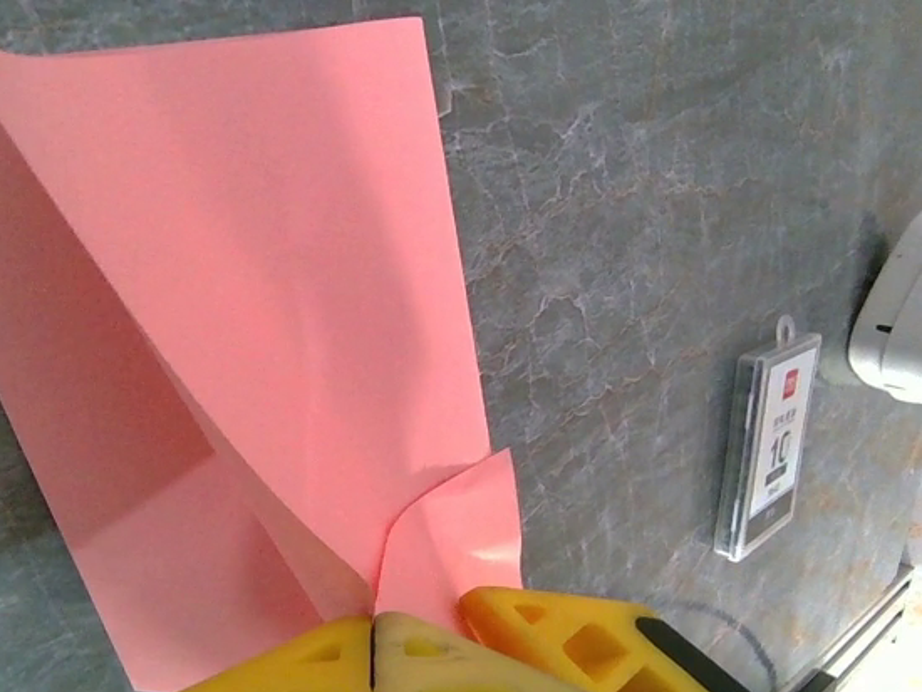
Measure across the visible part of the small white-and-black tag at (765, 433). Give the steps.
Actual size ≈ 10.2 cm
Endpoints: (745, 557), (785, 315)
Apparent size = √((785 - 745)² + (557 - 315)²) = 245 px
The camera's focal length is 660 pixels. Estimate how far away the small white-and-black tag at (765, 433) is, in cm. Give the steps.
Depth = focal length · actual size / apparent size = 660 · 10.2 / 245 = 27.5 cm
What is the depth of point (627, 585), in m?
0.24
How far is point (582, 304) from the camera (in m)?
0.18
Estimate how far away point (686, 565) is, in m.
0.27
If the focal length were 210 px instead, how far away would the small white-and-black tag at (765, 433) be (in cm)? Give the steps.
Depth = focal length · actual size / apparent size = 210 · 10.2 / 245 = 8.7 cm
